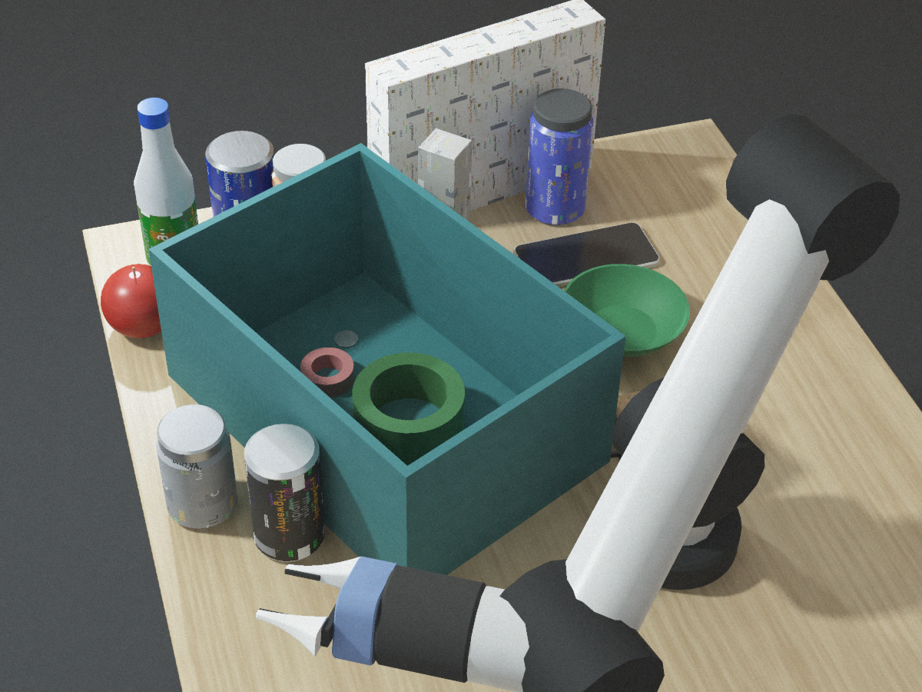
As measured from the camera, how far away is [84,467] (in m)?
2.321

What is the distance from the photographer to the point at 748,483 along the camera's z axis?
4.496 ft

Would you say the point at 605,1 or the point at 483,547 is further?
the point at 605,1

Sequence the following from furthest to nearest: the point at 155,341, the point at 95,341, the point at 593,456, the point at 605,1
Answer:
1. the point at 605,1
2. the point at 95,341
3. the point at 155,341
4. the point at 593,456

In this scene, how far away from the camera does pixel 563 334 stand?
1.479 meters

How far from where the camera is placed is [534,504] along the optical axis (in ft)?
4.839

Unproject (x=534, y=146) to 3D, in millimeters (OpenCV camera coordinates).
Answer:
(81, -220, 1732)

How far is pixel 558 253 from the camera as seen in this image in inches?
68.82

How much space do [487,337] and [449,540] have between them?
0.264 metres

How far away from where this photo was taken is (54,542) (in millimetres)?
2220

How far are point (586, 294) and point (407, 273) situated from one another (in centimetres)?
19.5

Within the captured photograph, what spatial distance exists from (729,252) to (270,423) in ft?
1.956

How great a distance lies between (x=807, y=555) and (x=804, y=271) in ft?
1.213

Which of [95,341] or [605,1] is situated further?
[605,1]

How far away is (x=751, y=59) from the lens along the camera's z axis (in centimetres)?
312.9

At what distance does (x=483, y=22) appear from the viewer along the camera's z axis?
320.9 centimetres

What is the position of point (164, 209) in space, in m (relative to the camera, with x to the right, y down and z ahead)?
(-0.305, -0.140, 1.608)
